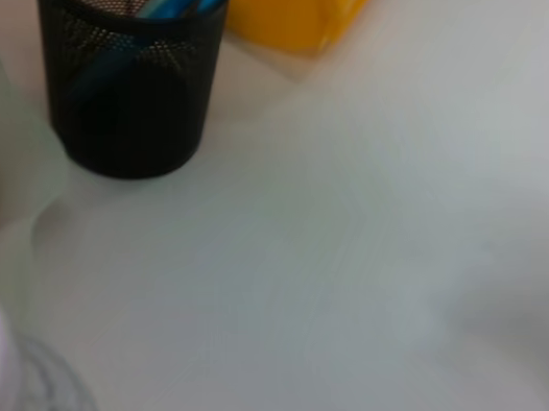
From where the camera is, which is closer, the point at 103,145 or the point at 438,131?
the point at 103,145

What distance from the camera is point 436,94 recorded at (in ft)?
1.323

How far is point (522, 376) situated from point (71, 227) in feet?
0.747

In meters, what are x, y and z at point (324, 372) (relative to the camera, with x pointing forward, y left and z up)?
(0.291, -0.022, -0.076)

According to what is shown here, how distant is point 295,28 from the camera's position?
0.369 metres

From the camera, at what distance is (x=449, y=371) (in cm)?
30.5

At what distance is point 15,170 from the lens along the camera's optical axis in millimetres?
276

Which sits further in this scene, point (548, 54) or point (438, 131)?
point (548, 54)

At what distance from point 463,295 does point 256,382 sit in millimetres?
119

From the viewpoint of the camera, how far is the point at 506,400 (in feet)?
0.998

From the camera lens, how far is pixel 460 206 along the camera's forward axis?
14.15 inches

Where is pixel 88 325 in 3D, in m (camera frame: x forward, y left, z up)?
(0.278, 0.082, -0.053)

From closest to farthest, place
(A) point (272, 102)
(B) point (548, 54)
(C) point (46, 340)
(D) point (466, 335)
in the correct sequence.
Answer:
(C) point (46, 340), (D) point (466, 335), (A) point (272, 102), (B) point (548, 54)

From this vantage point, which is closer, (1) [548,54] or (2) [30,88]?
(2) [30,88]

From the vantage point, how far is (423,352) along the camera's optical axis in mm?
308

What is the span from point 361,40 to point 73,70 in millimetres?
209

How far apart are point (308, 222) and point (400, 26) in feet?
0.577

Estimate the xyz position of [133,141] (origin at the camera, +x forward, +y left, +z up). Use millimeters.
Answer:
(297, 66, 30)

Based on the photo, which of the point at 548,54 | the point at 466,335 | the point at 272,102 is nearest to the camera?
the point at 466,335

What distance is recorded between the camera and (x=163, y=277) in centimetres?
29.8

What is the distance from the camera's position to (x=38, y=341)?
27.0 cm

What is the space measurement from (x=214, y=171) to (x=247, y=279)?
0.064m

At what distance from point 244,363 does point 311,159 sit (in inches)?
4.87
